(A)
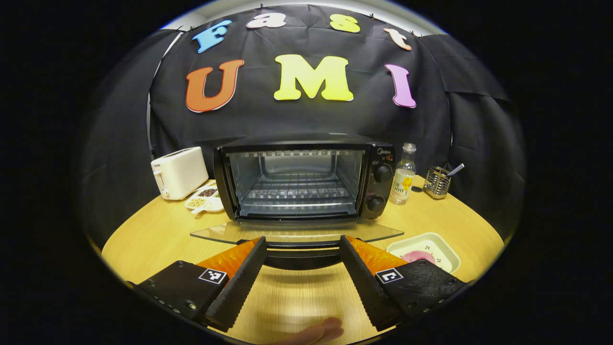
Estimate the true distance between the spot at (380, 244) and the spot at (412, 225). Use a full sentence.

Measured point to point, the spot at (380, 244) and the spot at (412, 225) are 0.111 meters apart.

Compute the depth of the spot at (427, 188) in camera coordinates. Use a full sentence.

In camera coordinates, the spot at (427, 188) has a depth of 0.400 meters.

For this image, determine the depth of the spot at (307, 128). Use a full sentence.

The camera is separated from the spot at (307, 128) by 0.574 meters.

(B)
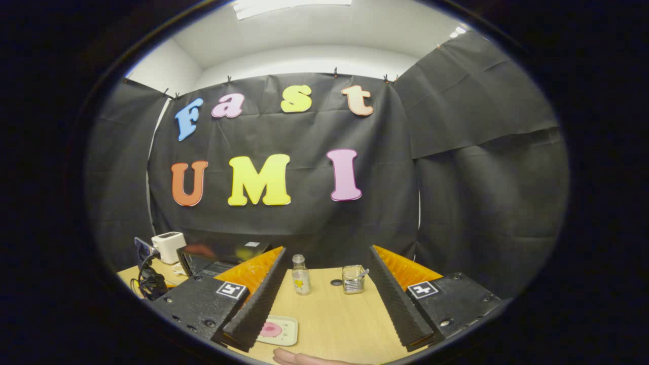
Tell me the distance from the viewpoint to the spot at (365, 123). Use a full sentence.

Looking through the camera, the spot at (365, 123) is about 0.900 meters away.

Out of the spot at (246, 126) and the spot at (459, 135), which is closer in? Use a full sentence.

When the spot at (246, 126) and the spot at (459, 135) are compared by distance to the camera, the closer is the spot at (459, 135).

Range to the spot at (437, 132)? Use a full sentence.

From the viewpoint of this photo, the spot at (437, 132) is 0.678 meters away.

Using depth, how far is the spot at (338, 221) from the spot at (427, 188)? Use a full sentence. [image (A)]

The distance of the spot at (338, 221) from the spot at (427, 188) is about 0.372 meters.

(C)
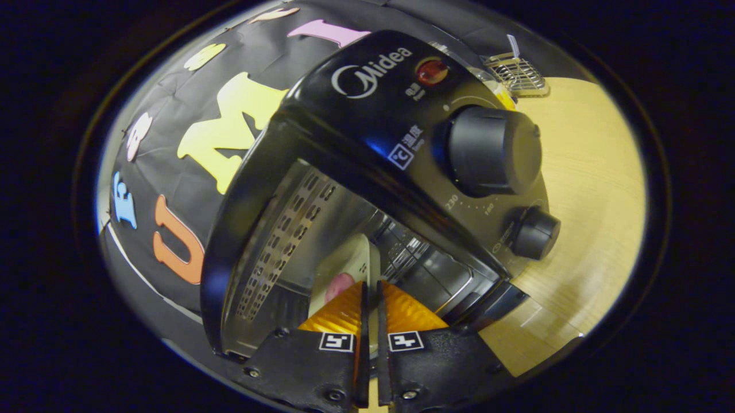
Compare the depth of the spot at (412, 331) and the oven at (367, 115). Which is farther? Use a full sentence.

When the spot at (412, 331) and the oven at (367, 115) are compared by camera distance, the farther is the spot at (412, 331).

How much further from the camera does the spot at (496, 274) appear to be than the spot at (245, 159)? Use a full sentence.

Compared with the spot at (245, 159), the spot at (496, 274) is farther from the lens by 0.048 meters.

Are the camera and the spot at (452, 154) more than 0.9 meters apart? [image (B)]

no

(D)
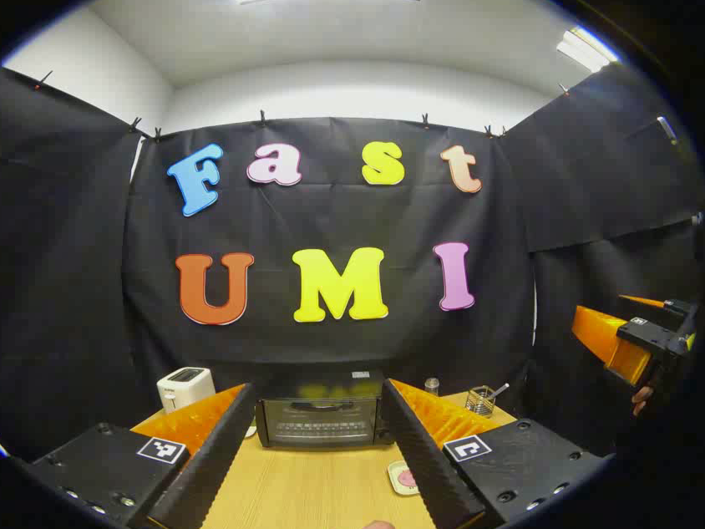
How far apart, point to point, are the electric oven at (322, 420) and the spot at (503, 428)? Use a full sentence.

A string stretched from the electric oven at (322, 420) to the spot at (503, 428) would measure 0.596 meters.

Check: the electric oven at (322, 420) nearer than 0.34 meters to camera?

no

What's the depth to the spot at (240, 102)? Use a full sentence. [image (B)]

Seen from the camera, the spot at (240, 102) lies at a depth of 0.843 meters.

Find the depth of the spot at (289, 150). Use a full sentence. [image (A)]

The image puts the spot at (289, 150) at a depth of 0.234 meters.

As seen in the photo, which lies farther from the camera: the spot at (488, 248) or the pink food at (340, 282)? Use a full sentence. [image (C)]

Of the spot at (488, 248) and the pink food at (340, 282), the more remote from the camera is the pink food at (340, 282).

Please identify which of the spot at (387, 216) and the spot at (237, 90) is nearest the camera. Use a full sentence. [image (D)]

Between the spot at (237, 90) and the spot at (387, 216), the nearer to the camera turns out to be the spot at (387, 216).

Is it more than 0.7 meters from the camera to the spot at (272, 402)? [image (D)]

no

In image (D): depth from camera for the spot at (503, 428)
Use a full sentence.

The camera is separated from the spot at (503, 428) by 0.071 meters.

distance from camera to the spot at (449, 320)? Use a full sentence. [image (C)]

Along the camera's viewing axis, the spot at (449, 320) is 0.119 meters out.

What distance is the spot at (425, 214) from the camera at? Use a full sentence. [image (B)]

The z-distance from the camera to the spot at (425, 214) is 0.771 meters.

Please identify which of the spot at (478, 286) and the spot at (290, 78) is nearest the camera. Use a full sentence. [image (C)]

In the comparison between the spot at (478, 286) and the spot at (290, 78), the closer to the camera is the spot at (478, 286).

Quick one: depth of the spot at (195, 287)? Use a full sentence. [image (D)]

The camera sees the spot at (195, 287) at a depth of 0.849 meters.

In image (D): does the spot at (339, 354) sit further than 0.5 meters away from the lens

yes

